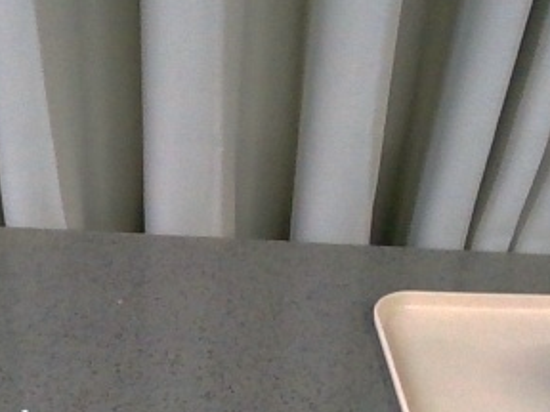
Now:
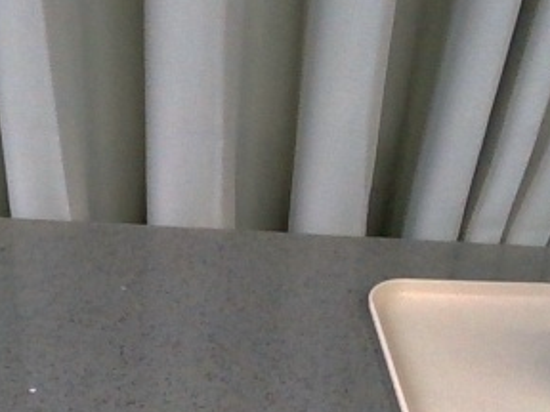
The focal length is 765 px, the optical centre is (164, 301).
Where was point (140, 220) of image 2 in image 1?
[137, 228]
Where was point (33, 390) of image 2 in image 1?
[25, 411]
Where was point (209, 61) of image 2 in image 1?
[207, 66]
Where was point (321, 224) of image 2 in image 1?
[324, 231]
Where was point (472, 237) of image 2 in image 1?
[479, 245]
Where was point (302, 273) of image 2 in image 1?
[305, 284]
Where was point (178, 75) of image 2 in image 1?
[176, 80]
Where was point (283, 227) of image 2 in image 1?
[284, 236]
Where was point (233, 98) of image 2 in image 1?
[233, 103]
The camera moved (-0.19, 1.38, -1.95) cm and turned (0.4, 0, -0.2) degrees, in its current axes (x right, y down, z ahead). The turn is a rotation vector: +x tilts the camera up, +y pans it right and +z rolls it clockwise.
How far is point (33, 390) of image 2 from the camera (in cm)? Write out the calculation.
Same point in image 1: (25, 411)
Lens distortion: small
Without the rotation = (25, 411) rotated by (-0.4, 0, 0.2) degrees = (24, 416)
Shift in y = 416 - 390 = 26 px
Pixels from centre = 416 - 301 = 115 px
Depth = (focal length * move down - pixels from centre * move ahead) / shift = (765 * 1.38 - 115 * (-1.95)) / 26 = (1055.7 - (-224.25)) / 26 = 1279.95 / 26 = 49.2 cm
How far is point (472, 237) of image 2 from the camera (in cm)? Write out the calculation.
Same point in image 1: (479, 245)
Lens distortion: small
Without the rotation = (479, 245) rotated by (-0.4, 0, 0.2) degrees = (479, 251)
Shift in y = 251 - 237 = 14 px
Pixels from centre = 251 - 301 = -50 px
Depth = (focal length * move down - pixels from centre * move ahead) / shift = (765 * 1.38 - (-50) * (-1.95)) / 14 = (1055.7 - 97.5) / 14 = 958.2 / 14 = 68.4 cm
